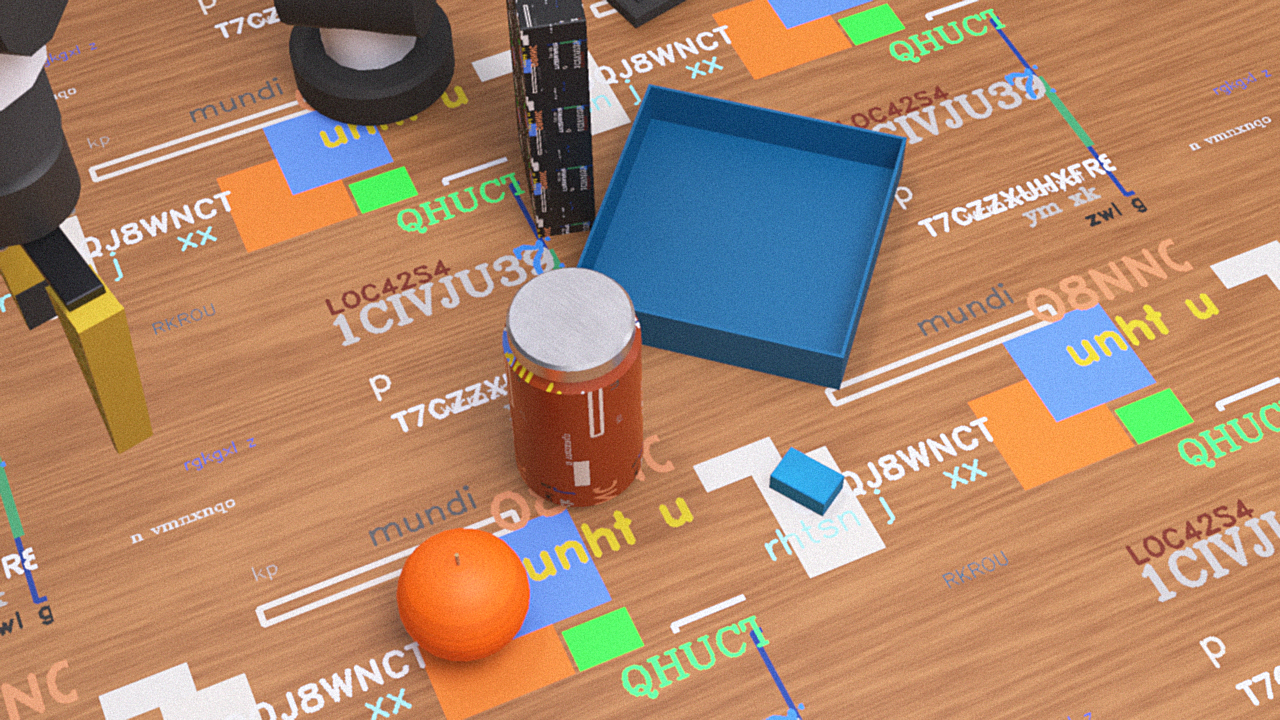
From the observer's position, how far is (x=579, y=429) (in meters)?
1.146

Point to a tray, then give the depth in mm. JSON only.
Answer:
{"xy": [746, 232], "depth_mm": 1342}

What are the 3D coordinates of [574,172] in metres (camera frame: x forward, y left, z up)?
(1.296, 0.042, 0.121)

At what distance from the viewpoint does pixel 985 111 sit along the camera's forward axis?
1.406m

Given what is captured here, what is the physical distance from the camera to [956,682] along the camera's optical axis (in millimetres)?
1151

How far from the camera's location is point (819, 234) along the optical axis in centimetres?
134.0

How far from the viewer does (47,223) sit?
809 millimetres

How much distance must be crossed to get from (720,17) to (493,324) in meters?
0.318

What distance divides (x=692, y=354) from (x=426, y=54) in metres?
0.299

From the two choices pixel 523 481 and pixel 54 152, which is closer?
pixel 54 152

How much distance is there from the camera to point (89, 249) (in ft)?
4.408

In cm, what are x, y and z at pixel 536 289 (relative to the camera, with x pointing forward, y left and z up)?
(113.4, 5.9, 4.0)

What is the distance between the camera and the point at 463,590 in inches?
43.79

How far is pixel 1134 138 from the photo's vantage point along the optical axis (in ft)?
4.561

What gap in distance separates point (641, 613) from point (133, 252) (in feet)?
1.435

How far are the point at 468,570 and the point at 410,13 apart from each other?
1.334ft

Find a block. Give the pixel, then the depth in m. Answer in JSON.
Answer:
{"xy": [806, 481], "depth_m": 1.212}

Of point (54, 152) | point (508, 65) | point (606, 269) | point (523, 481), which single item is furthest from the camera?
point (508, 65)

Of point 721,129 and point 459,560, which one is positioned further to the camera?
point 721,129
